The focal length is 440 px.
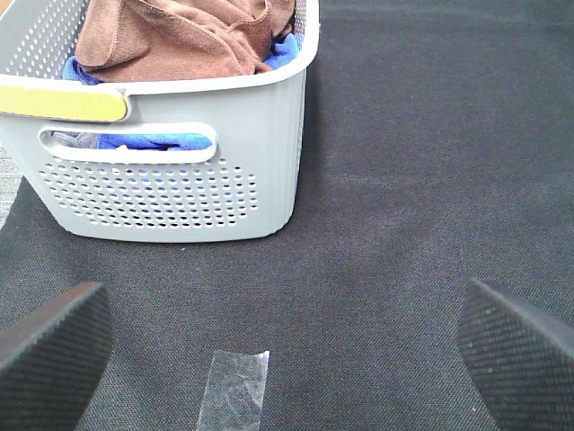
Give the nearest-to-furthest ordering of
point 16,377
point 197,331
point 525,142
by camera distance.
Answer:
point 16,377, point 197,331, point 525,142

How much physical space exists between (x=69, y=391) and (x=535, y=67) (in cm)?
67.1

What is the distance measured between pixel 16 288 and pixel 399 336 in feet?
1.10

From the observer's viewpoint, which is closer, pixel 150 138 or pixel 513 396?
pixel 513 396

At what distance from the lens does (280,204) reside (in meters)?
0.40

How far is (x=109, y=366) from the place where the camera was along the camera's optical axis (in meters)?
0.36

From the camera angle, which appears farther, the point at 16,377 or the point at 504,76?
the point at 504,76

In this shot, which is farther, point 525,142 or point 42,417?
point 525,142

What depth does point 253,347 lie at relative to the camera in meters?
0.37

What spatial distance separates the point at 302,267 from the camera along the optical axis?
1.352 ft

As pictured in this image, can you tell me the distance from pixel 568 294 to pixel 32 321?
42.6cm

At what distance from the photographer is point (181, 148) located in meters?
0.40

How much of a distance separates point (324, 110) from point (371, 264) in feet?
0.73

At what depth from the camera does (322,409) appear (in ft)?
1.11

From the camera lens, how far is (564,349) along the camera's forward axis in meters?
0.09

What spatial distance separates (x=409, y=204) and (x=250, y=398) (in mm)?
241

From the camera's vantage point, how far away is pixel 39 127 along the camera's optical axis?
302 millimetres

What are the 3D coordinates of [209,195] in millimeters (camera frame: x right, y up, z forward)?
(-63, 16, 363)

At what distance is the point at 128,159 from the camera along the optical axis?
32.2 cm

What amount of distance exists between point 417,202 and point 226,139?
233mm

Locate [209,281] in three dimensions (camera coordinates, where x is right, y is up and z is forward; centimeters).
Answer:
(-7.0, -5.9, 40.4)

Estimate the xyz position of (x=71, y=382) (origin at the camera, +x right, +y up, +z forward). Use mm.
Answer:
(-48, -37, 102)

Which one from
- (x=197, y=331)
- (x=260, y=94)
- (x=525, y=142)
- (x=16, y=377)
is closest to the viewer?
(x=16, y=377)
